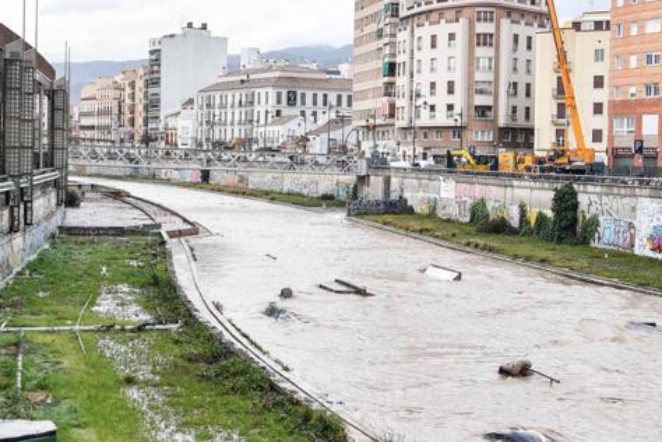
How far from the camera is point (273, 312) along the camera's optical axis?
1228 inches

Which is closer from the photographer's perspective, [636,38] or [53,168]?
[53,168]

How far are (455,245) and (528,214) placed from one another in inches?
163

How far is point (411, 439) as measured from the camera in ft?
58.3

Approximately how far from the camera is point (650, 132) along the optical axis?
238 ft

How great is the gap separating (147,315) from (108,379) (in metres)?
8.90

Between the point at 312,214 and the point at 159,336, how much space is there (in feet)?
172

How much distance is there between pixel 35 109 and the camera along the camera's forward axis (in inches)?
1738

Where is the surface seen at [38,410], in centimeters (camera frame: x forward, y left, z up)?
(1658, 445, -287)

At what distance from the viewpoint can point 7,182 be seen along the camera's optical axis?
34569 millimetres

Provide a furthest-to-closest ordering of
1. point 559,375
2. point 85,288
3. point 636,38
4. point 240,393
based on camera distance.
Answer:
point 636,38, point 85,288, point 559,375, point 240,393

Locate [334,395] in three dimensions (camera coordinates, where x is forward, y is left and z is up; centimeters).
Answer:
(2086, -6, -328)

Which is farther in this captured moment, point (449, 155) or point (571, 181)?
point (449, 155)

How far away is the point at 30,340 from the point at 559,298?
20.6 metres

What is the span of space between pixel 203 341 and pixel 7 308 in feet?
19.2

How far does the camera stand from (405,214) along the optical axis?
70.4 metres

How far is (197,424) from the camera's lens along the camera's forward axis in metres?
17.3

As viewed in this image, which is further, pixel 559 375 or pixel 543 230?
pixel 543 230

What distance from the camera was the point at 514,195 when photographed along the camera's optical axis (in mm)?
57805

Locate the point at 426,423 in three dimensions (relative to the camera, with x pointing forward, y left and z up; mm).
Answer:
(19110, -1636, -3468)

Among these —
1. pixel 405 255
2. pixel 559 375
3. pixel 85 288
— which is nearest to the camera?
pixel 559 375

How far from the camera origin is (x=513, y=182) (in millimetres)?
57998

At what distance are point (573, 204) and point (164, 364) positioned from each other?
33.9 metres
